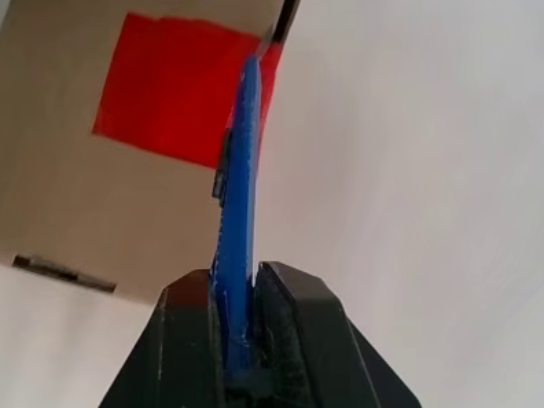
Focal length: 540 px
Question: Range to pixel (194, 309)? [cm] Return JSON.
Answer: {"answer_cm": 7.2}

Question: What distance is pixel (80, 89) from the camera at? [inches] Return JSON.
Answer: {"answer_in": 7.0}

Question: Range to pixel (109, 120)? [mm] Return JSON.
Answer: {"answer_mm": 177}

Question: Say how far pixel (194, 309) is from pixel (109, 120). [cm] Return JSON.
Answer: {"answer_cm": 12.1}

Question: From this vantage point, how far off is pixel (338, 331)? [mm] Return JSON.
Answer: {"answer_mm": 70}

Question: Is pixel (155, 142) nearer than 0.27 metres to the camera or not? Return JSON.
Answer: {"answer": true}

